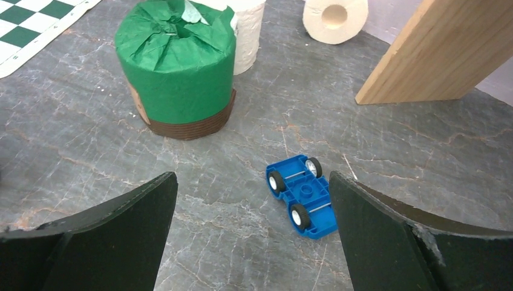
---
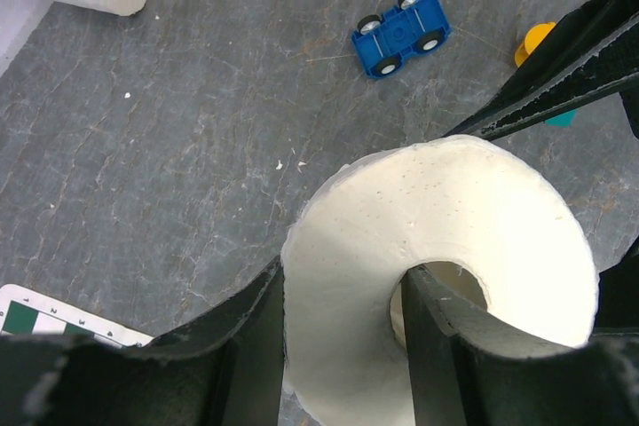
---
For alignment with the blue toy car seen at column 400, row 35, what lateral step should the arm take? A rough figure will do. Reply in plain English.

Something like 2 inches right.

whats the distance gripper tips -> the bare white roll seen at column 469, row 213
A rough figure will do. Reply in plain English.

Around 2 inches, I'd say.

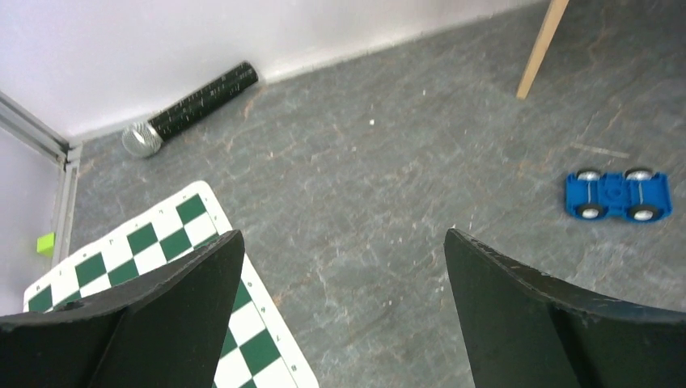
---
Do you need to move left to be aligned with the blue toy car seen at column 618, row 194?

No.

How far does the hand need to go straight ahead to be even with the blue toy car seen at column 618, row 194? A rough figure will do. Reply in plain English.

Approx. 7 inches.

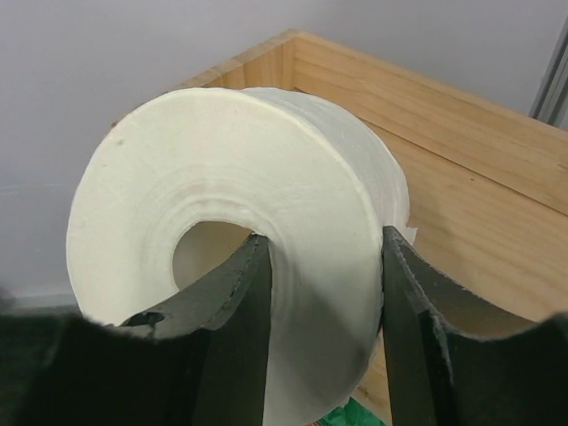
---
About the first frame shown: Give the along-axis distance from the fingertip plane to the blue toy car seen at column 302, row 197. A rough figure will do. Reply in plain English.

Around 2 inches forward.

